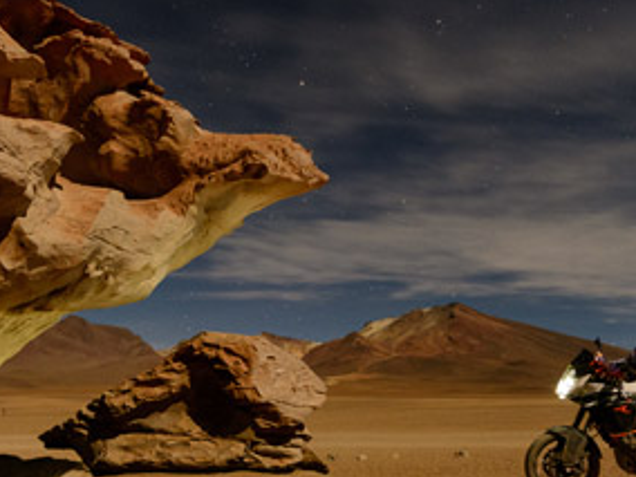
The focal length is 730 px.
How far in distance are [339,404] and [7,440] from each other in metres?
27.6

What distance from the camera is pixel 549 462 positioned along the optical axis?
32.9 ft

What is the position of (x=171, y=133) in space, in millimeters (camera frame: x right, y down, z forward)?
(-2080, -1470, 10169)

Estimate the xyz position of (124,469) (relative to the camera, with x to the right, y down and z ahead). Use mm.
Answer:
(-3637, 4324, 13241)

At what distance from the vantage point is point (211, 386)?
1427cm

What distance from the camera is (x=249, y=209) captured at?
11255mm

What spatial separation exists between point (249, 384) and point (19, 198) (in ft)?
24.4

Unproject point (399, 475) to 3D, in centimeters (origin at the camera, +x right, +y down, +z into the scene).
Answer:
(142, 426, 1323)

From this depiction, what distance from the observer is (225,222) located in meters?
11.2

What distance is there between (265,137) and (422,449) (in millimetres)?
12082

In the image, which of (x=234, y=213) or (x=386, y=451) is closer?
(x=234, y=213)

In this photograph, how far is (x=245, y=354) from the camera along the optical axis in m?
14.1

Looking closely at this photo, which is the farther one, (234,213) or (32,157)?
(234,213)

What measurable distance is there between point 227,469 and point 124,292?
5.26 meters

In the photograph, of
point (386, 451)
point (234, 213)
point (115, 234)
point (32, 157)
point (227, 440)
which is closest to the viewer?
point (32, 157)

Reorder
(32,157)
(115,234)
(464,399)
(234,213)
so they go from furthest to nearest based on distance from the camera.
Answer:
(464,399)
(234,213)
(115,234)
(32,157)

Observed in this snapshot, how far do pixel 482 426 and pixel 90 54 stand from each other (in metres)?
25.0

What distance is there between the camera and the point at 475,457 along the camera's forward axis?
52.8 feet

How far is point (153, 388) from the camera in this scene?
13776 mm

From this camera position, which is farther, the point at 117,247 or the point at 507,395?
the point at 507,395

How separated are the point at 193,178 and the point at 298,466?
674cm

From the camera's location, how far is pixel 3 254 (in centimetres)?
738

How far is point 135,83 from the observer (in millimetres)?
10652
